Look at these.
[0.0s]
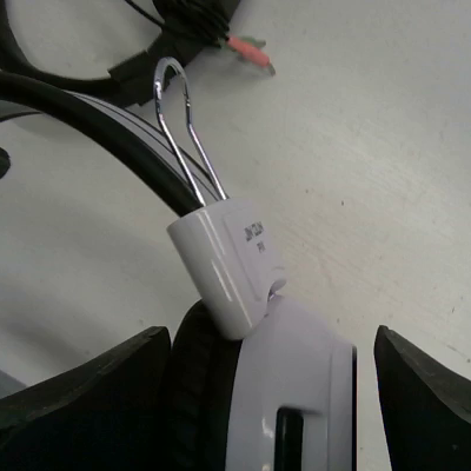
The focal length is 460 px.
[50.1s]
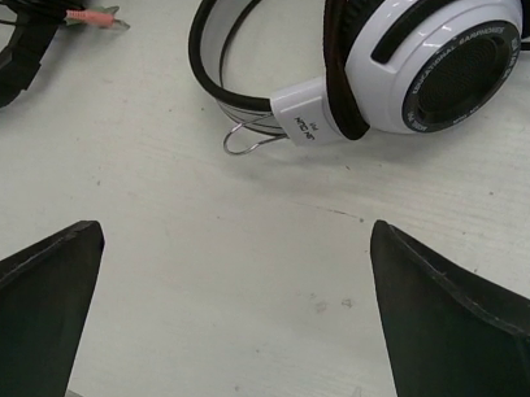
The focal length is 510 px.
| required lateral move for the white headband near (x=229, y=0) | left |
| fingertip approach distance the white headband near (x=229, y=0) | 229 mm |
